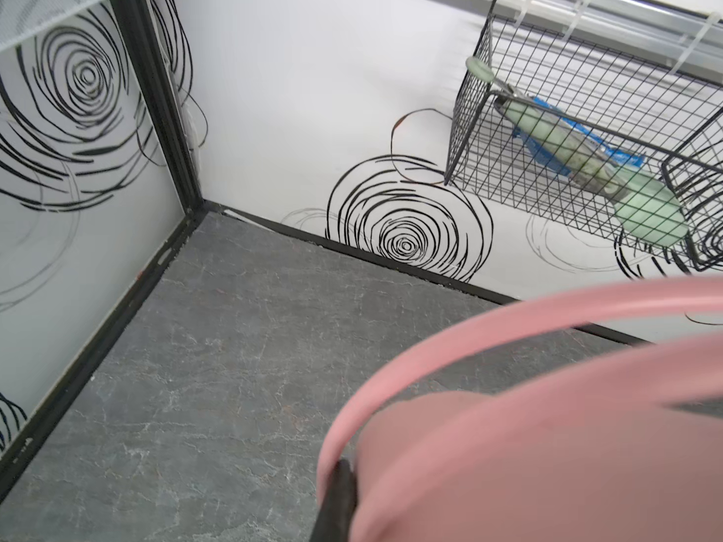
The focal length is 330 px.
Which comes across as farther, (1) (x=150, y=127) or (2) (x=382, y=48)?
(1) (x=150, y=127)

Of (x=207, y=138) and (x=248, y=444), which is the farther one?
(x=207, y=138)

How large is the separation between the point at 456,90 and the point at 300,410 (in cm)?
46.0

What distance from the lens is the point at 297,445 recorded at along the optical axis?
1.439ft

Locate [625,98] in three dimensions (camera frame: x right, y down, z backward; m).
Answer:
(0.291, -0.177, -0.372)

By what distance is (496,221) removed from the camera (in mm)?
572

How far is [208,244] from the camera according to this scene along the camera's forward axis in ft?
1.959

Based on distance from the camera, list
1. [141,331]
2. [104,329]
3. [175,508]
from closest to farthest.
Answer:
[175,508]
[141,331]
[104,329]

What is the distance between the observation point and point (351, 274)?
613 mm

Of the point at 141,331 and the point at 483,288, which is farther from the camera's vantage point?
the point at 483,288

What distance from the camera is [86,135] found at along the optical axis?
1.418 ft

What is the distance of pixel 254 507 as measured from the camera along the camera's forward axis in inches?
15.43

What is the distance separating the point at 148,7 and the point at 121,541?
607mm

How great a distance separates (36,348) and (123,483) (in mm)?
208

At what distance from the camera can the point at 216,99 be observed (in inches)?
21.23

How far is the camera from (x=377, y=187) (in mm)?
583

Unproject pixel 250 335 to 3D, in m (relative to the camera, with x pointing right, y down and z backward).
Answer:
(-0.174, 0.096, -0.515)

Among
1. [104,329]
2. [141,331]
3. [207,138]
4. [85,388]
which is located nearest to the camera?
[85,388]

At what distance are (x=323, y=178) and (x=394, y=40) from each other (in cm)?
23.6

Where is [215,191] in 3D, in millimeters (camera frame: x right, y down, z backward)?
(-297, -149, -674)

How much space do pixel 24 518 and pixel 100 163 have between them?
1.340 ft

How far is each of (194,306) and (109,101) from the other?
0.287 metres

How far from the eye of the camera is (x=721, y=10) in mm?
323
